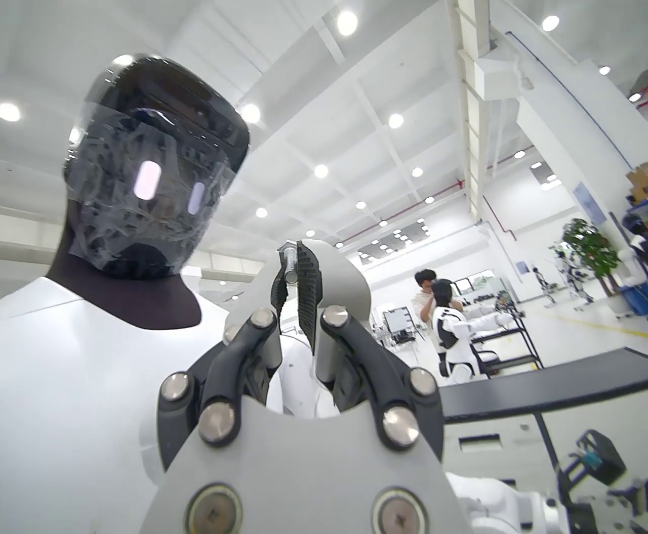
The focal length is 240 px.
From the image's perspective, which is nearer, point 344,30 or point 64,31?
point 64,31

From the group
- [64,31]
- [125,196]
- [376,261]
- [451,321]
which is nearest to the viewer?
[125,196]

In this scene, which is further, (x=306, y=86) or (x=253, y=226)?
(x=253, y=226)

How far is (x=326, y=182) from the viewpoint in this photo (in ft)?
15.587

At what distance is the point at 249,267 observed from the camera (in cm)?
595.8

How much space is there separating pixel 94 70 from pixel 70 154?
11.957 feet

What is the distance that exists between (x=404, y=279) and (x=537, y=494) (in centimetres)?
602.4

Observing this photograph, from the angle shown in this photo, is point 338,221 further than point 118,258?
Yes

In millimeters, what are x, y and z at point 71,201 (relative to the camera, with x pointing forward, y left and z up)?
(221, 228, 55)

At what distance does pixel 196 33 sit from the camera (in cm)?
258.9

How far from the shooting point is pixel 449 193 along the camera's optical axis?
5798 mm

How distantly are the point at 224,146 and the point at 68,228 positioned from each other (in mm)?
174

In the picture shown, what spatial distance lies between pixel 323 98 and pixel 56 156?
3.582 metres

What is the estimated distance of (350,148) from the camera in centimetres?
422.1

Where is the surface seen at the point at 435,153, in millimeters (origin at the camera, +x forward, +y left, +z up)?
(4786, -2454, 2125)

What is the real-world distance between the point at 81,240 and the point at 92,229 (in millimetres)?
17

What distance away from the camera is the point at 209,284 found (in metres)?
5.223

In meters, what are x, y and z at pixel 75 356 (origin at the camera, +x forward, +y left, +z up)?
(0.158, 0.160, -0.065)

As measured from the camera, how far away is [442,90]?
3727 millimetres

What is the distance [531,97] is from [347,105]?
2598mm

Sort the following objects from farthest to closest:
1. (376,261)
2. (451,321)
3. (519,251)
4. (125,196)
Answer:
1. (376,261)
2. (519,251)
3. (451,321)
4. (125,196)

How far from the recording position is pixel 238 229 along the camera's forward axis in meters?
5.171

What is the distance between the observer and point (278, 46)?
2899 millimetres
